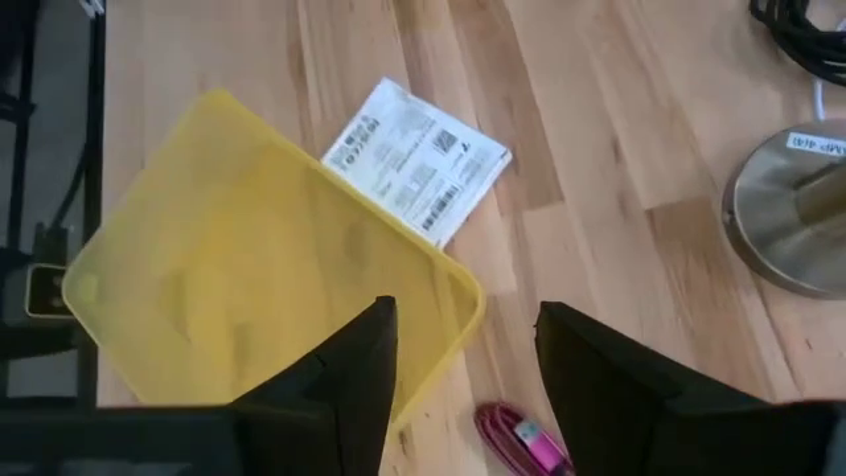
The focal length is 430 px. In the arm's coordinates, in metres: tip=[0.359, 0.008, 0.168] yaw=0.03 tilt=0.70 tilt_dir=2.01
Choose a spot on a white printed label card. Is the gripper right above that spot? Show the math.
White printed label card: at (418, 160)
Going straight down, the gripper lands at: (537, 343)
Error right in the image ≈ -0.073 m
Error up in the image ≈ 0.126 m
Image right, in the arm's axes = (cos(yaw), sin(yaw)) = (cos(0.03), sin(0.03)) = (1.000, 0.030)
Image up, in the arm's axes = (-sin(yaw), cos(yaw)) = (-0.030, 1.000)
Move = error right × image right + error up × image up = -0.073 × (1.000, 0.030) + 0.126 × (-0.030, 1.000) = (-0.077, 0.124) m
Goal = tip + move = (0.359, 0.008) + (-0.077, 0.124) = (0.282, 0.132) m
Distance to move = √((-0.077)² + 0.124²) = 0.146 m
Lined up (within 0.02 m)? 0.146 ≥ 0.02, so no
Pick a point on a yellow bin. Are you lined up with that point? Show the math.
Yellow bin: at (242, 253)
Going straight down, the gripper lands at: (537, 343)
Error right in the image ≈ -0.230 m
Error up in the image ≈ 0.073 m
Image right, in the arm's axes = (cos(yaw), sin(yaw)) = (cos(0.03), sin(0.03)) = (1.000, 0.030)
Image up, in the arm's axes = (-sin(yaw), cos(yaw)) = (-0.030, 1.000)
Move = error right × image right + error up × image up = -0.230 × (1.000, 0.030) + 0.073 × (-0.030, 1.000) = (-0.232, 0.066) m
Goal = tip + move = (0.359, 0.008) + (-0.232, 0.066) = (0.127, 0.074) m
Distance to move = √((-0.232)² + 0.066²) = 0.241 m
Lined up (within 0.02 m)? 0.241 ≥ 0.02, so no
